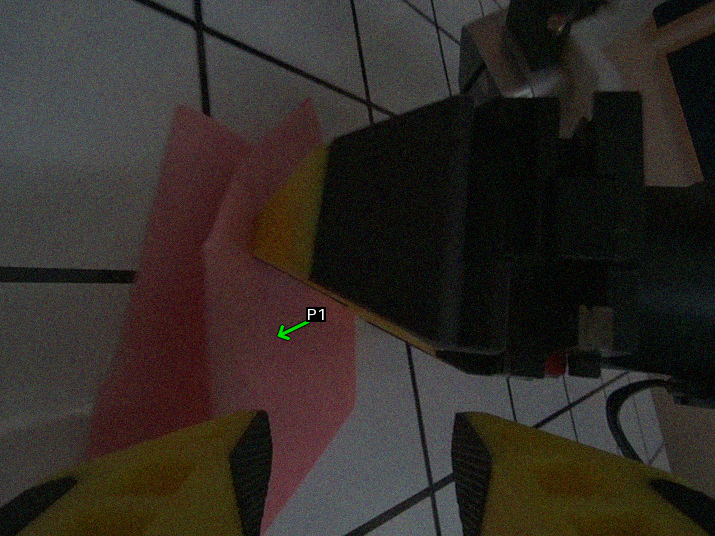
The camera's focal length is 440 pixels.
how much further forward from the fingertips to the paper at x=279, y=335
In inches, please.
2.7 inches.
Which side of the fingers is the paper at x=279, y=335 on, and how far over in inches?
Left by 1.2 inches.
